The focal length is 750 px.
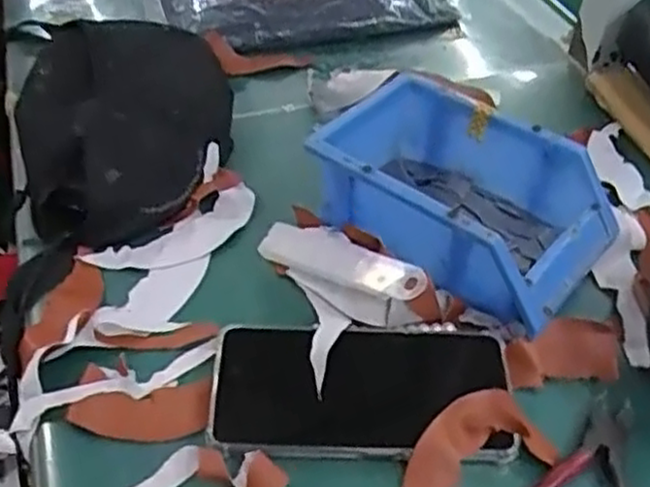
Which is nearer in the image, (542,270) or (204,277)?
(542,270)

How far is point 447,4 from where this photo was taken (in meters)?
0.795

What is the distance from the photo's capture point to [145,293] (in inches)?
19.10

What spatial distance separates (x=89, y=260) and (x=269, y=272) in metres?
0.119

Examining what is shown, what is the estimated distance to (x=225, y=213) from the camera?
53.7 cm

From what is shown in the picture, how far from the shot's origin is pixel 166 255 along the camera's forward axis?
1.663 ft

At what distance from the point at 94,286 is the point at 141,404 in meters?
0.096

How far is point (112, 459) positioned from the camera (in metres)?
0.394

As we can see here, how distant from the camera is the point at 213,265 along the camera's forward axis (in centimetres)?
50.7

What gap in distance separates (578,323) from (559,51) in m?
0.391

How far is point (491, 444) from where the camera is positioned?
1.303 ft

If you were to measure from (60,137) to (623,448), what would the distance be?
418mm

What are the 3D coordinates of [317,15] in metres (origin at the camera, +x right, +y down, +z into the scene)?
(-0.007, -0.229, 0.758)

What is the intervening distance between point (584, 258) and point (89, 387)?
1.019 feet

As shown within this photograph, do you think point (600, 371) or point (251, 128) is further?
point (251, 128)

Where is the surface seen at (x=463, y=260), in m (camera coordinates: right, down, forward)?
(0.084, 0.010, 0.460)

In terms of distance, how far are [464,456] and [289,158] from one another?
0.297m

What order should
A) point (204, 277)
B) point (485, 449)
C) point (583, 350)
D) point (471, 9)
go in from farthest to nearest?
point (471, 9) → point (204, 277) → point (583, 350) → point (485, 449)

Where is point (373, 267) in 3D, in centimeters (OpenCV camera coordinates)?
(2.9, 1.4, 45.3)

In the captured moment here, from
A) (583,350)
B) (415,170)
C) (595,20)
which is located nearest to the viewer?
(583,350)

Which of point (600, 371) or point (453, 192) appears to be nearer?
point (600, 371)

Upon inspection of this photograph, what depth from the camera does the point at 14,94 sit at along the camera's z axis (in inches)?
24.50

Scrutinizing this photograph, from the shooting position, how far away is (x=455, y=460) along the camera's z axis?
39.1 centimetres
